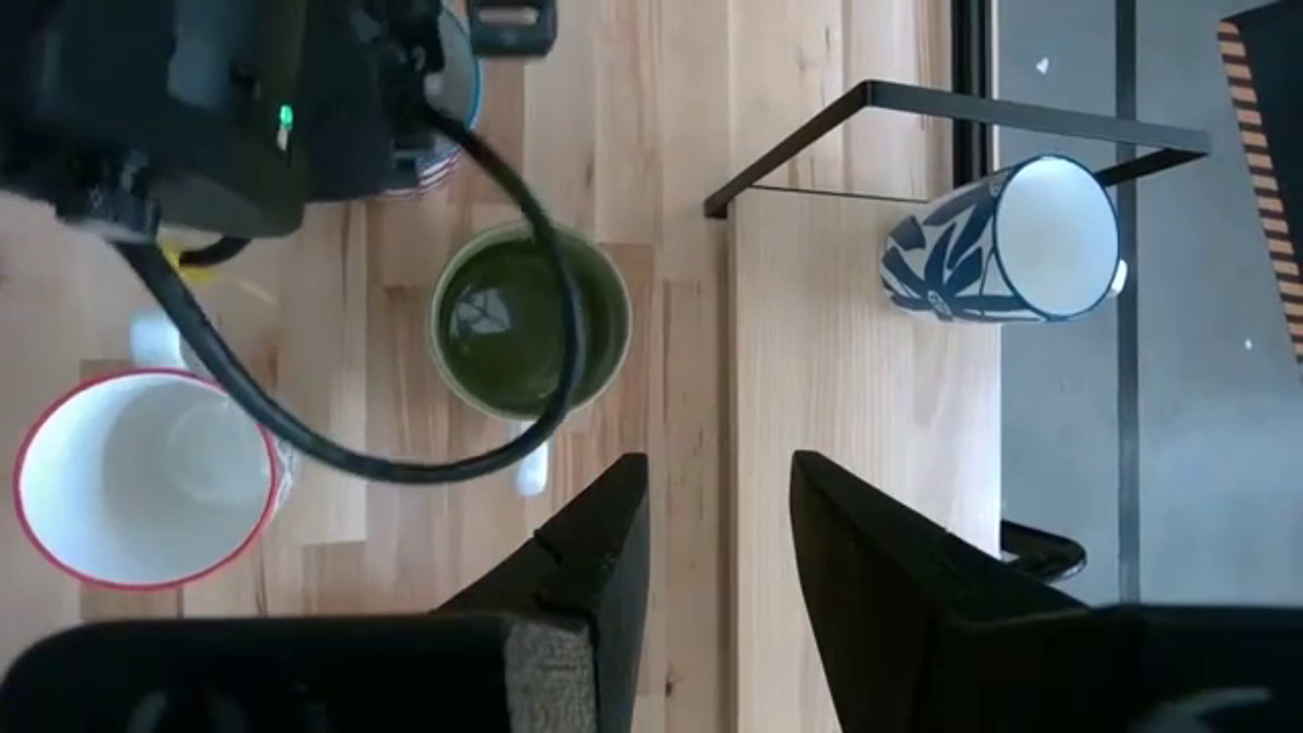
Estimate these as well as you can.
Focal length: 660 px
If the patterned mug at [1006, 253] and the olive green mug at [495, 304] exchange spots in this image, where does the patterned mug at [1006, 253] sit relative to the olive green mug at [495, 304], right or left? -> left
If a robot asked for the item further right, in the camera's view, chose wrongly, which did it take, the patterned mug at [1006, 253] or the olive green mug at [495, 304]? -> the olive green mug
